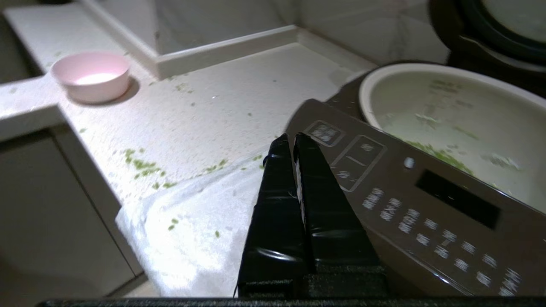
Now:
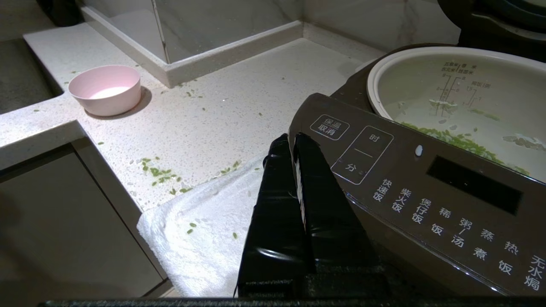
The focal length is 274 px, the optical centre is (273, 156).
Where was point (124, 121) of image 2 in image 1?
[109, 110]
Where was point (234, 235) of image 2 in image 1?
[217, 234]
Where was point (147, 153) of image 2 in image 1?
[132, 144]
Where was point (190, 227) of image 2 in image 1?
[172, 224]
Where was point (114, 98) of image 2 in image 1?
[100, 85]
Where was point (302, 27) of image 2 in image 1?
[296, 32]
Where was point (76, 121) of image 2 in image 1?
[56, 105]
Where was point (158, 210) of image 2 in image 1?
[139, 204]
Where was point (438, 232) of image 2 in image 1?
[423, 242]
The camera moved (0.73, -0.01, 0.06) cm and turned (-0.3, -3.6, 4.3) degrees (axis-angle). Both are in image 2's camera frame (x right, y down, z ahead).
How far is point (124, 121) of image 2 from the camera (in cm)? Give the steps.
Same point in image 1: (109, 110)
Lens distortion: small
With the camera's turn undone = (109, 110) rotated by (0.3, 3.6, -4.3) degrees = (129, 122)
Disparity in x = 129 - 124 = 5 px, too small to triangulate
Depth ≈ 48.1 cm
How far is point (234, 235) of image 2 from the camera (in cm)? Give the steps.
Same point in image 1: (217, 234)
Lens distortion: small
With the camera's turn undone = (217, 234) rotated by (0.3, 3.6, -4.3) degrees = (241, 235)
Disparity in x = 241 - 234 = 7 px, too small to triangulate
Depth ≈ 32.6 cm
